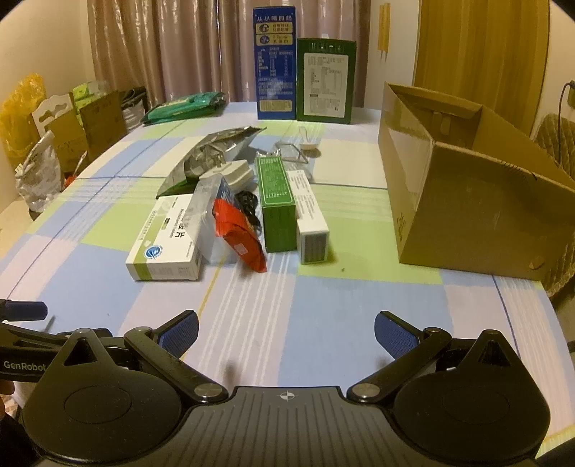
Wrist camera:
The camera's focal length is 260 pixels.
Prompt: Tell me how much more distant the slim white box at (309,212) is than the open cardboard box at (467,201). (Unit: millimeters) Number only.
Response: 65

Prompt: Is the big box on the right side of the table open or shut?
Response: Open at the top

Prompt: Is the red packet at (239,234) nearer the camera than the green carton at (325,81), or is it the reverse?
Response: red packet

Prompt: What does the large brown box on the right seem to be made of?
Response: It seems to be made of cardboard.

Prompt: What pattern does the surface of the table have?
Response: It has wide pastel bands of blue, green and whitish colours with thin lines.

